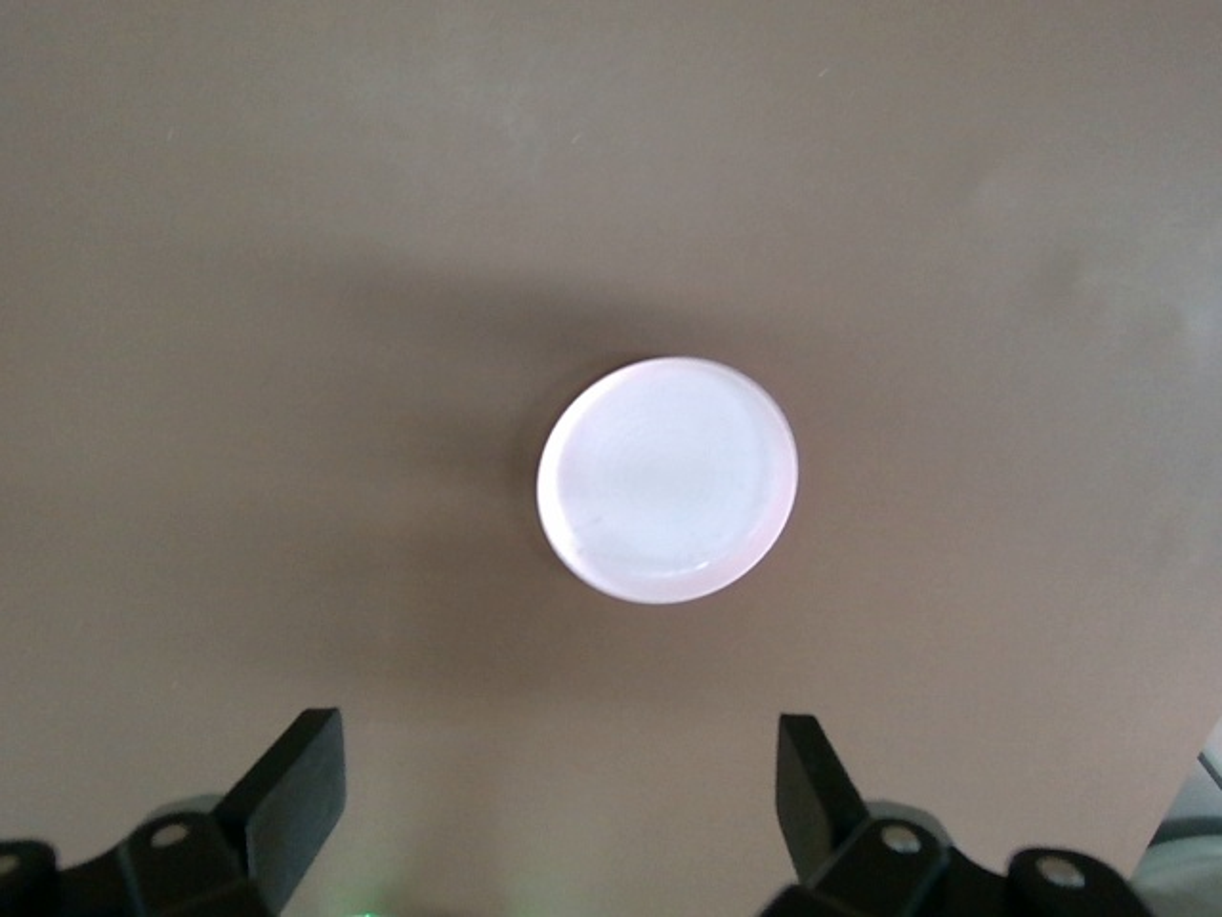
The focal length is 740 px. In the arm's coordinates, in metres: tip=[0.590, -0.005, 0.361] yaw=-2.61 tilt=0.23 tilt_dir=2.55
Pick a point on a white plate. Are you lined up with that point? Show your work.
White plate: at (669, 469)
Going straight down, the gripper lands at: (541, 385)
Error right in the picture: about 0.086 m
Error up in the picture: about -0.062 m
Picture right, in the arm's axes = (cos(yaw), sin(yaw)) = (cos(-2.61), sin(-2.61)) = (-0.862, -0.507)
Picture up, in the arm's axes = (-sin(yaw), cos(yaw)) = (0.507, -0.862)
Move = error right * picture right + error up * picture up = 0.086 * (-0.862, -0.507) + (-0.062) * (0.507, -0.862) = (-0.106, 0.010) m
New position = tip + move = (0.590, -0.005) + (-0.106, 0.010) = (0.484, 0.005) m
Distance to move = sqrt((-0.106)^2 + 0.010^2) = 0.106 m
Lined up (within 0.02 m)? 0.106 >= 0.02, so no
